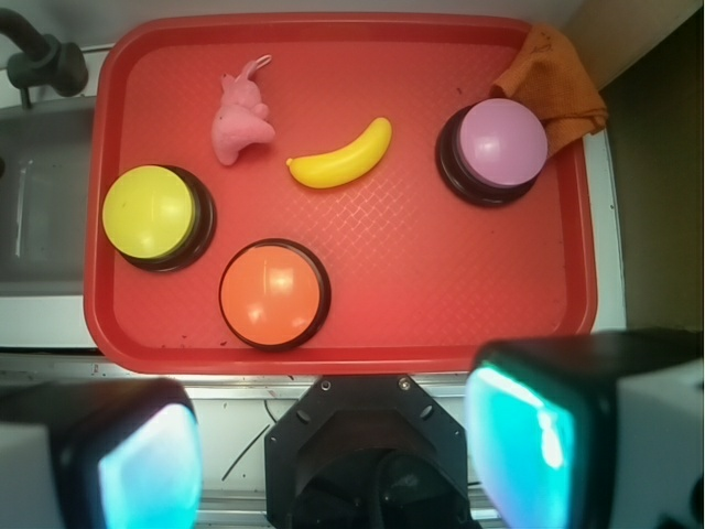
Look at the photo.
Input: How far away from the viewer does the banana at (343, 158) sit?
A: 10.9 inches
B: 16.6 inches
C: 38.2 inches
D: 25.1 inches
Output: A
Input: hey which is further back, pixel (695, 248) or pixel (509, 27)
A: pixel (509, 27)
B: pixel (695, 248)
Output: A
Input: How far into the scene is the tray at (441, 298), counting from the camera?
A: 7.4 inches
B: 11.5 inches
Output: B
